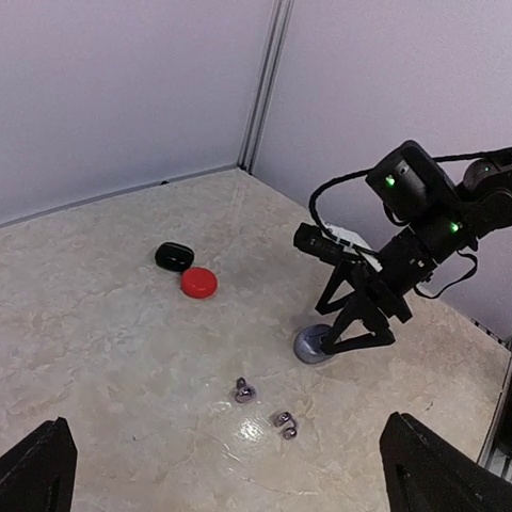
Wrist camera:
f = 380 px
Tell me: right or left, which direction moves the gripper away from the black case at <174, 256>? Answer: right
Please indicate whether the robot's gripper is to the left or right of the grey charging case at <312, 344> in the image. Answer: left
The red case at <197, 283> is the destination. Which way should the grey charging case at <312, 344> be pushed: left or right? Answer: left
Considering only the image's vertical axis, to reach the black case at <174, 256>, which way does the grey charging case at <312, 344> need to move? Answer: up
